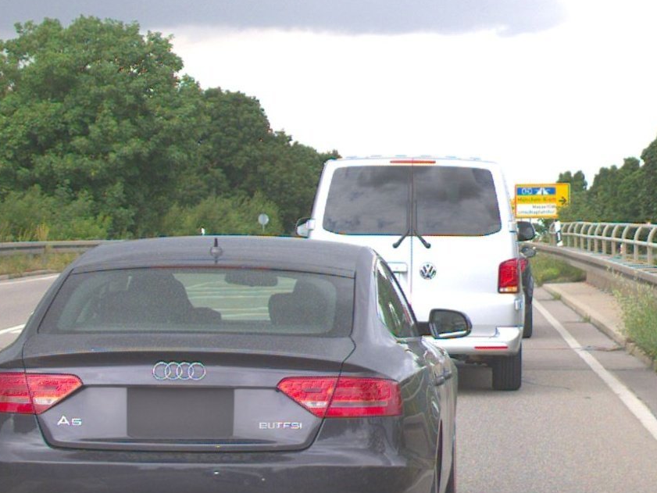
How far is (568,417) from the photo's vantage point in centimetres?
1956

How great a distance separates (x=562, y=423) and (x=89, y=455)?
9916 mm

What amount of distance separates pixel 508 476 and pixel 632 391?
6935 millimetres

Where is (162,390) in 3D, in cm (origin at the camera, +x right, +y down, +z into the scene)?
(-59, 51, 961)

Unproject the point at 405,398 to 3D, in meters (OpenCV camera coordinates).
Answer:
(0.28, 0.54, 9.64)

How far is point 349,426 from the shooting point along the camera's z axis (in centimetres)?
950

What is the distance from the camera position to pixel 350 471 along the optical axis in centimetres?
954

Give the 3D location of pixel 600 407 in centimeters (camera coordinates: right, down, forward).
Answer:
(211, 124, 2069)

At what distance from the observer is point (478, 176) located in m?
21.7

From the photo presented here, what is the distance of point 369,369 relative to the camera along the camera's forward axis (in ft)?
31.5

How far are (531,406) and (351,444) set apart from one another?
11.4m

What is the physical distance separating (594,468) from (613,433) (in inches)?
99.5

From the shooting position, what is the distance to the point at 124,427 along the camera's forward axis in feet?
31.5

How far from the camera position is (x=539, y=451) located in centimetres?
1693

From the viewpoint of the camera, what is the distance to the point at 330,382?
9503mm

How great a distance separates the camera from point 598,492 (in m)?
14.4
